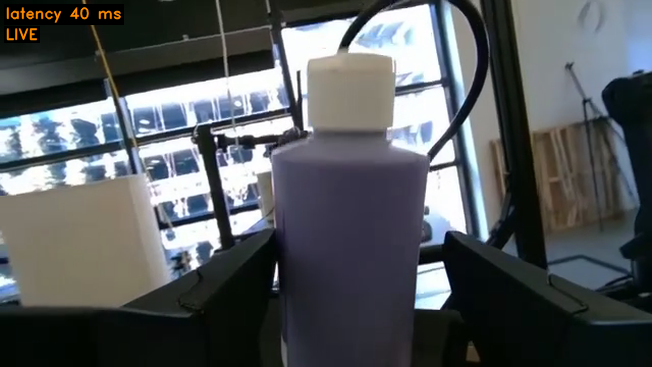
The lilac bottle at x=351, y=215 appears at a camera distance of 9 cm.
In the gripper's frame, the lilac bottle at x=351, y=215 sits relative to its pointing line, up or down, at 2 cm up.
